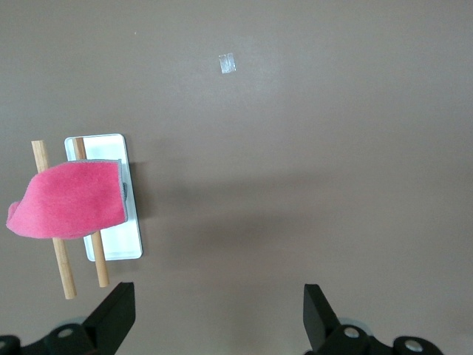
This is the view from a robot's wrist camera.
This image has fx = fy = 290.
(1) Do I correct left or right to get aligned with the cloth at (70, 205)?
Solution: left
(2) How far do you have to raise or lower the gripper, in its own frame, to point straight at the cloth at (70, 205)?
Solution: 1.2 cm up
(3) What depth does the camera see the cloth at (70, 205) at?
Solution: 36.8 cm
